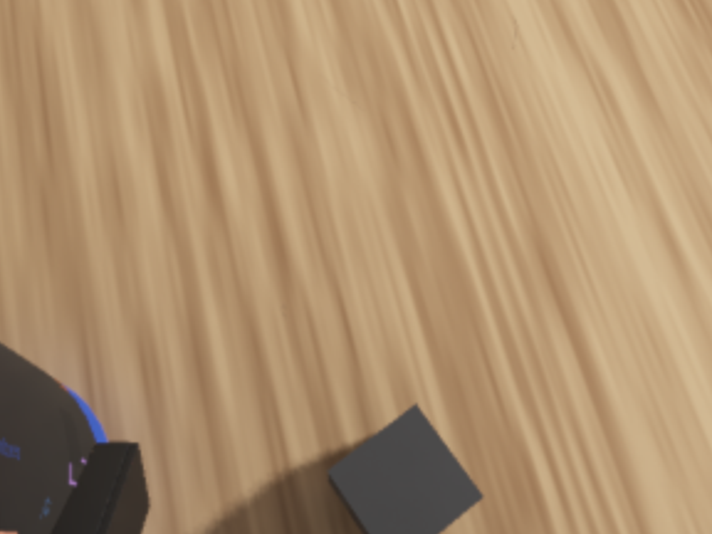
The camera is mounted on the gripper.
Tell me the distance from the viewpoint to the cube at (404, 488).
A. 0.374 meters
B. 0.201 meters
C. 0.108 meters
B.
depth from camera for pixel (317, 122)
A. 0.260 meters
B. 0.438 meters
A.
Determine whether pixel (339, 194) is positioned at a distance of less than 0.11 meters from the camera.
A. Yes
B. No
B.
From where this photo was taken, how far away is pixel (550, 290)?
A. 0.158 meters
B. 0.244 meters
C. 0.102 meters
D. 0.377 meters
B.
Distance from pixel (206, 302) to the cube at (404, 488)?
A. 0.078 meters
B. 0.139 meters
A.
